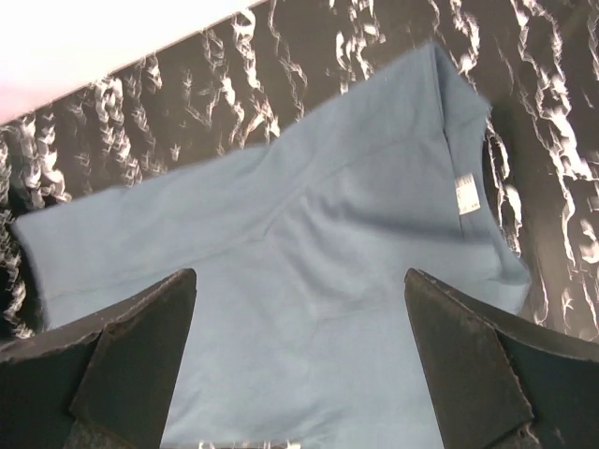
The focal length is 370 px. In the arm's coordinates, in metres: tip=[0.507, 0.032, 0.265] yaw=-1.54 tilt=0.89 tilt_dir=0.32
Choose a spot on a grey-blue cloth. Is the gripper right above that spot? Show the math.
Grey-blue cloth: at (302, 229)
Spot straight below the gripper: (382, 239)
Gap right in the picture: about -0.088 m
Gap up in the picture: about 0.010 m
Picture right, in the arm's axes = (cos(yaw), sin(yaw)) = (cos(-1.54), sin(-1.54)) = (0.031, -1.000)
Picture up, in the arm's axes = (-sin(yaw), cos(yaw)) = (1.000, 0.031)
Move = gap right * picture right + gap up * picture up = -0.088 * (0.031, -1.000) + 0.010 * (1.000, 0.031) = (0.007, 0.088) m
New position = tip + move = (0.507, 0.032) + (0.007, 0.088) = (0.514, 0.120) m
Distance to move = sqrt(0.007^2 + 0.088^2) = 0.088 m
Lined up (within 0.02 m)? 0.088 >= 0.02, so no
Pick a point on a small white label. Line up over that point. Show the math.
Small white label: at (466, 194)
Spot straight below the gripper: (382, 239)
Gap right in the picture: about 0.081 m
Gap up in the picture: about 0.045 m
Picture right, in the arm's axes = (cos(yaw), sin(yaw)) = (cos(-1.54), sin(-1.54)) = (0.031, -1.000)
Picture up, in the arm's axes = (-sin(yaw), cos(yaw)) = (1.000, 0.031)
Move = gap right * picture right + gap up * picture up = 0.081 * (0.031, -1.000) + 0.045 * (1.000, 0.031) = (0.048, -0.080) m
New position = tip + move = (0.507, 0.032) + (0.048, -0.080) = (0.555, -0.048) m
Distance to move = sqrt(0.048^2 + (-0.080)^2) = 0.093 m
Already lined up (within 0.02 m)? 0.093 >= 0.02, so no
